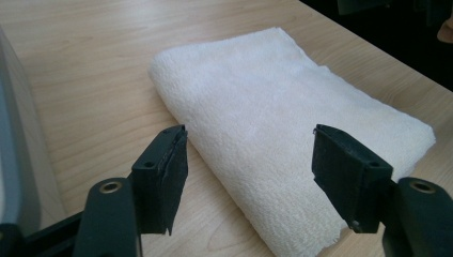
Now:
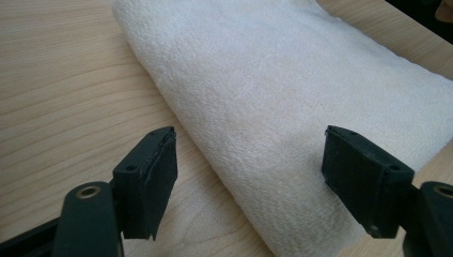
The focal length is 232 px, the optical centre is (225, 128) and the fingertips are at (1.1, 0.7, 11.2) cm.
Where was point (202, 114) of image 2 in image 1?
[219, 152]
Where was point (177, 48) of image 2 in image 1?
[200, 103]
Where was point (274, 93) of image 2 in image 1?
[271, 136]
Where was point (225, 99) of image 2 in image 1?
[236, 141]
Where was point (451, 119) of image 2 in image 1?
[410, 150]
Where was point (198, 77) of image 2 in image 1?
[215, 125]
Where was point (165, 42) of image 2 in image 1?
[190, 98]
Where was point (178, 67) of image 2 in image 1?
[201, 118]
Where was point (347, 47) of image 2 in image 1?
[329, 94]
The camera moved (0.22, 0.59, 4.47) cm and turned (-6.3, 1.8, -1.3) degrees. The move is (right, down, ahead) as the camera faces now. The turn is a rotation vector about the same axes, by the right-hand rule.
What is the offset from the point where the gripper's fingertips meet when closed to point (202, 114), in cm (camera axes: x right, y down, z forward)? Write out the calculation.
Match in image 1: (219, 152)
Lens distortion: small
With the camera's turn undone = (219, 152) rotated by (6.3, -1.8, 1.3) degrees = (211, 126)
Parallax in y = 126 - 114 = 12 px
Pixels from centre = 126 - 128 = -2 px
Depth = (focal length * move down - pixels from centre * move ahead) / parallax = (232 * 0.59 - (-2) * 4.47) / 12 = (136.88 - (-8.94)) / 12 = 145.82 / 12 = 12.2 cm
Right of the camera = (x - centre x) * depth / focal length = (202 - 225) * 12.2 / 232 = -1.2 cm
Down from the camera = (y - centre y) * depth / focal length = (114 - 128) * 12.2 / 232 = -0.7 cm
Offset = (right, down, depth) - fingertips = (-1.2, -0.7, 12.2) - (1.1, 0.7, 11.2) = (-2.3, -1.4, 1.0) cm
Between the fingers? maybe
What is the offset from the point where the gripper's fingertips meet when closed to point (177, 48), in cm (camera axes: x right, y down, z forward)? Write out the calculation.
Match in image 1: (200, 103)
Lens distortion: small
With the camera's turn undone = (200, 103) rotated by (6.3, -1.8, 1.3) degrees = (193, 76)
Parallax in y = 76 - 48 = 28 px
Pixels from centre = 76 - 128 = -52 px
Depth = (focal length * move down - pixels from centre * move ahead) / parallax = (232 * 0.59 - (-52) * 4.47) / 28 = (136.88 - (-232.44)) / 28 = 369.32 / 28 = 13.2 cm
Right of the camera = (x - centre x) * depth / focal length = (177 - 225) * 13.2 / 232 = -2.7 cm
Down from the camera = (y - centre y) * depth / focal length = (48 - 128) * 13.2 / 232 = -4.6 cm
Offset = (right, down, depth) - fingertips = (-2.7, -4.6, 13.2) - (1.1, 0.7, 11.2) = (-3.8, -5.3, 2.0) cm
Between the fingers? no
